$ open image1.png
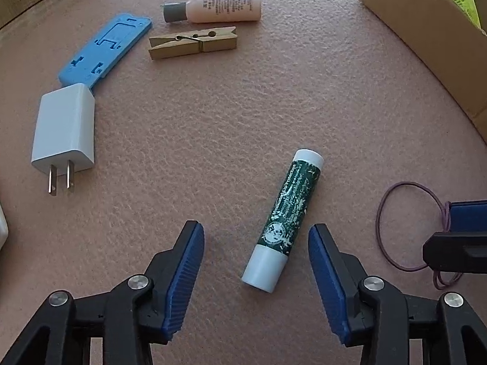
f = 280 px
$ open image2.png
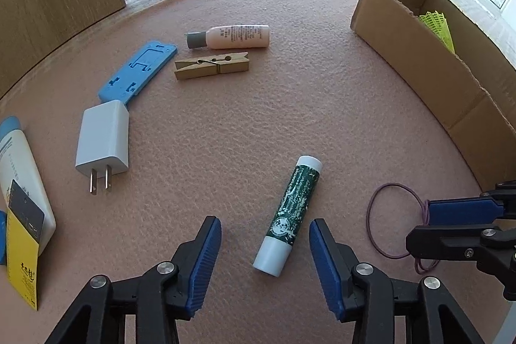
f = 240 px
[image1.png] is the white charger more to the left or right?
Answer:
Left
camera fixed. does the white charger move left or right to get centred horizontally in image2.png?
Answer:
Right
